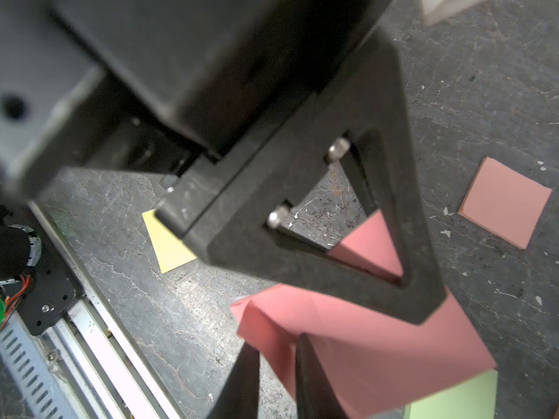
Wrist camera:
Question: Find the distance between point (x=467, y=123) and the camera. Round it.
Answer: around 31 cm

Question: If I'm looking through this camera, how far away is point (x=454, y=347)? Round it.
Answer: around 9 cm

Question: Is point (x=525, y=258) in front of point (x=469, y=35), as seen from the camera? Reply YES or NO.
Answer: YES

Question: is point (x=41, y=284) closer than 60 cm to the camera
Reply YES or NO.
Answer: YES

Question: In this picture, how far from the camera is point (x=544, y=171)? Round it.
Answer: around 29 cm

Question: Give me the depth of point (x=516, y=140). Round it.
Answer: around 30 cm

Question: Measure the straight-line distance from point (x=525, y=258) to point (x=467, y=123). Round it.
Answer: around 17 cm

